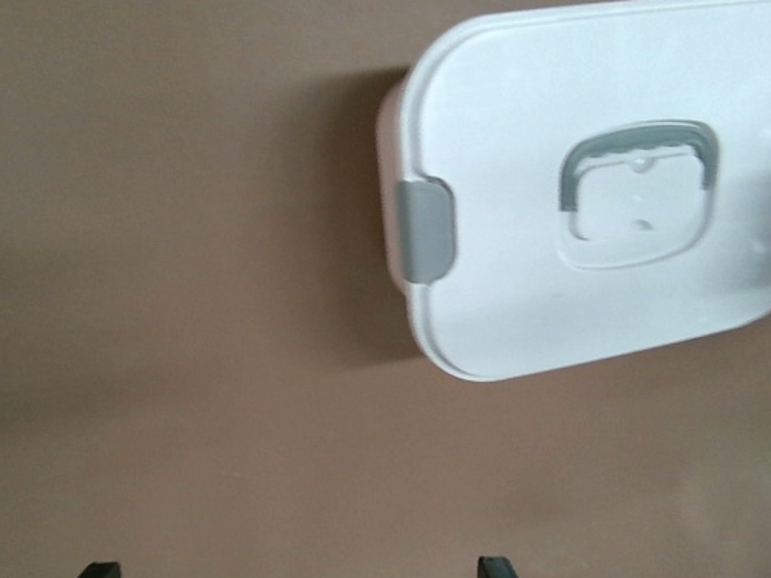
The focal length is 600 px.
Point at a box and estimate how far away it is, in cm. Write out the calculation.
Location: (709, 277)
Opposite edges: (596, 3), (629, 353)
Size in the image = sqrt((629 - 596)**2 + (353 - 3)**2) = 352 px
Physical size ~ 24.0 cm
Depth = focal length * physical size / size in the image = 600 * 24.0 / 352 = 40.9 cm
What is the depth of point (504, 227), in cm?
39.2
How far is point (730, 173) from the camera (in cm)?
42.7
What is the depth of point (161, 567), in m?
0.60
